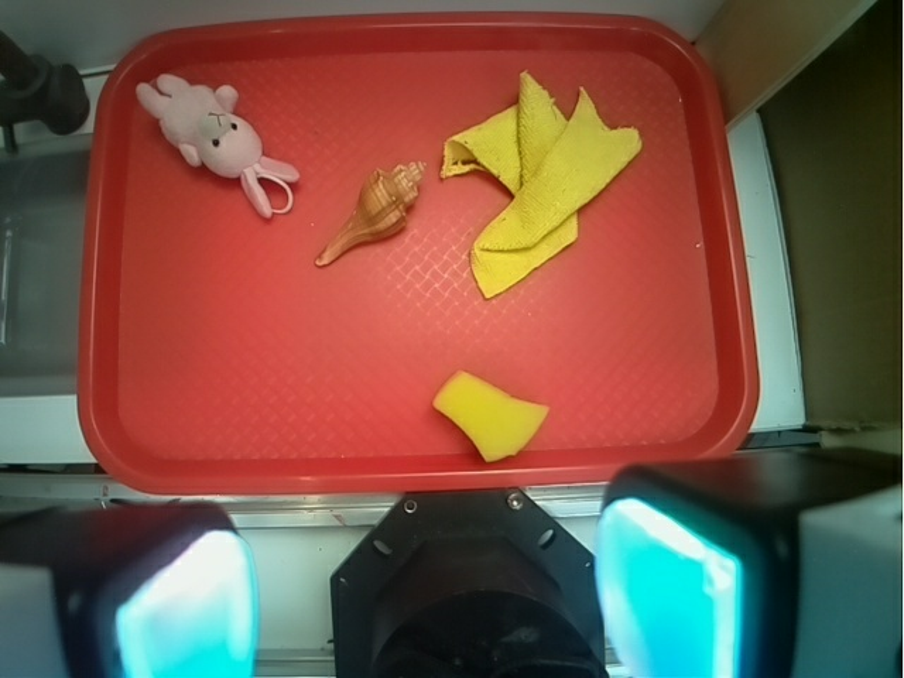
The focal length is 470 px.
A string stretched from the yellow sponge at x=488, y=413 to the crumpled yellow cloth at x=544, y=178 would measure 14 cm.
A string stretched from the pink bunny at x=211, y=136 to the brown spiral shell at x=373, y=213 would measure 10 cm.
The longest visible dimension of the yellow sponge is 6 cm.
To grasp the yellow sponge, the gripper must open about 3 cm.
